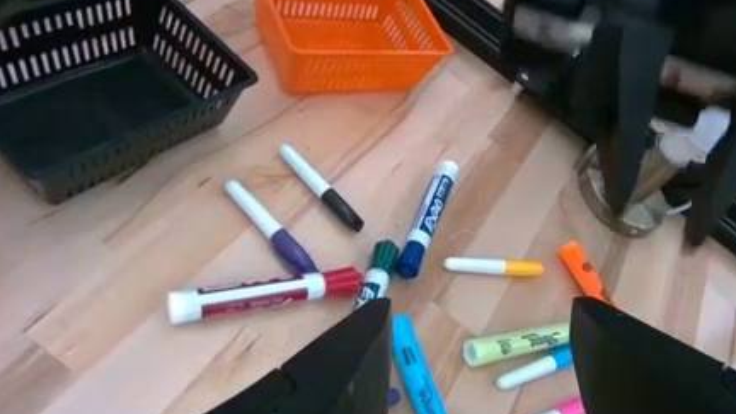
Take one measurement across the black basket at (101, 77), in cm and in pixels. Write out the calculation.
True size: about 11.7 cm
Edges: (43, 0), (146, 160)
Apparent size = sqrt((146 - 43)^2 + (160 - 0)^2) = 190 px
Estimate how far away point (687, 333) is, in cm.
50.6
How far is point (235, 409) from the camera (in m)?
0.063
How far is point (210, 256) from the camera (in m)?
0.354
